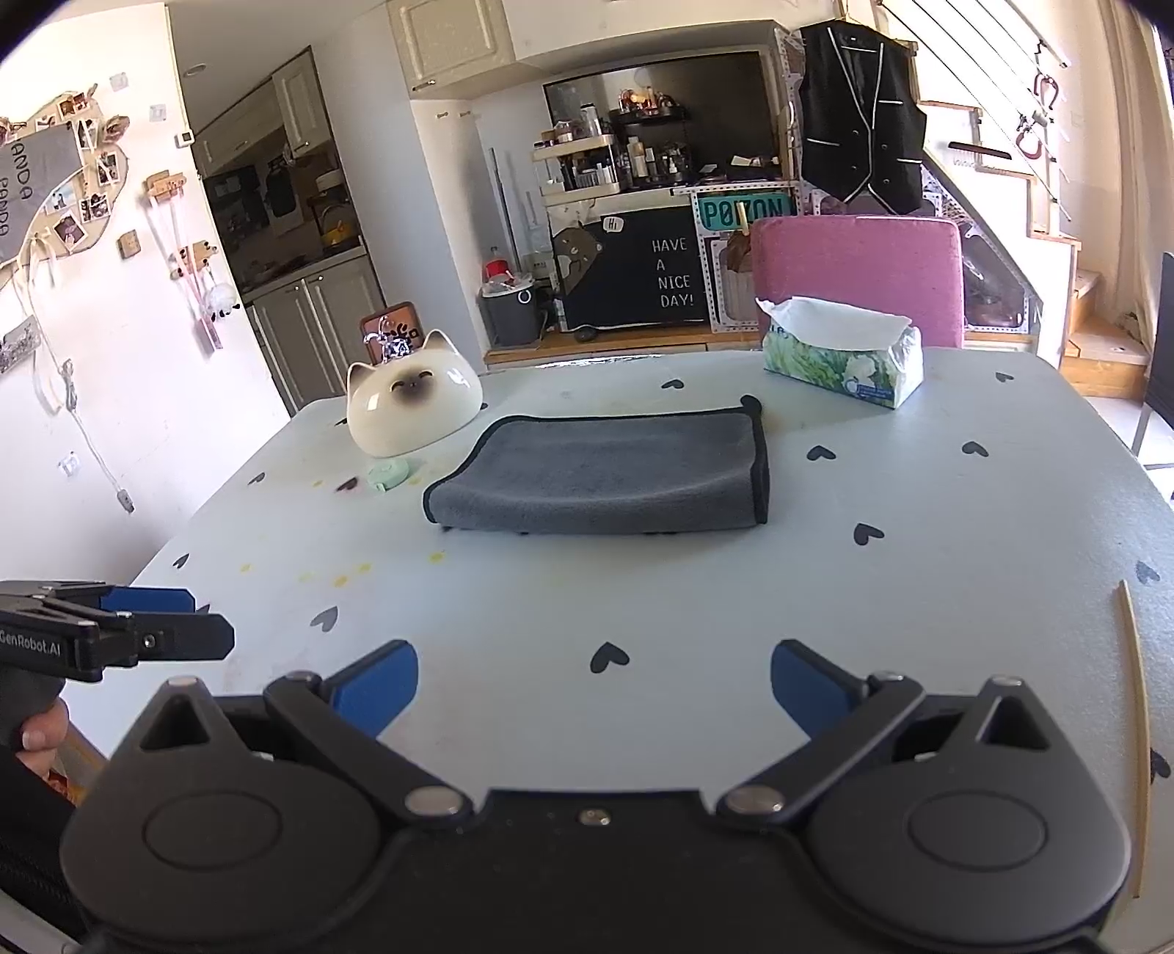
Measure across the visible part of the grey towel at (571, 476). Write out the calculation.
Real size: about 29.5 cm
Edge pixels: (427, 489), (767, 460)
Size in the image = sqrt((767 - 427)^2 + (489 - 460)^2) = 341 px
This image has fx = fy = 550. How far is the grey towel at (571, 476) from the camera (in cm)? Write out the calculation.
Distance from the camera = focal length * real size / size in the image = 550 * 29.5 / 341 = 47.6 cm
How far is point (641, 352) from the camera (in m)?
2.101
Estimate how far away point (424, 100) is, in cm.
169.7
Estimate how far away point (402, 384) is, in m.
0.592
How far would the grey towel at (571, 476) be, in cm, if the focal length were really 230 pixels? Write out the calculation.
Distance from the camera = focal length * real size / size in the image = 230 * 29.5 / 341 = 19.9 cm
